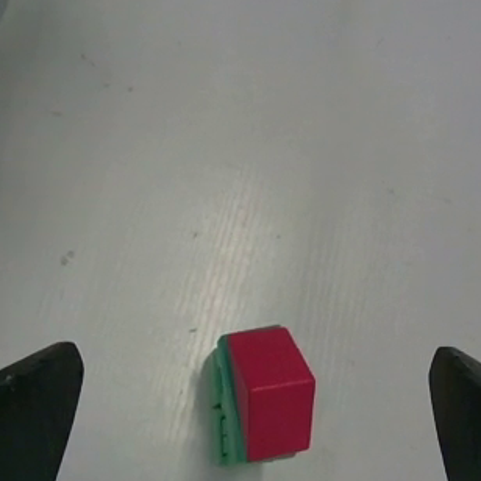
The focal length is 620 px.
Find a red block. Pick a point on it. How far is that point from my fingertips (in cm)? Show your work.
Where the fingertips would meet: at (252, 360), depth ~ 14.9 cm
Red block: at (274, 380), depth ~ 25.6 cm
Forward = object depth - fingertip depth = 25.6 - 14.9 = 10.7 cm
Right of the fingertips ~ 0.5 cm
Down from the fingertips ~ 2.2 cm
Distance = sqrt(forward**2 + right**2 + down**2) = sqrt(10.7**2 + 0.5**2 + 2.2**2) = 10.9 cm
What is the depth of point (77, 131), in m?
0.373
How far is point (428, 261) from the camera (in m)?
0.404
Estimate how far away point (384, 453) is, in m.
0.363
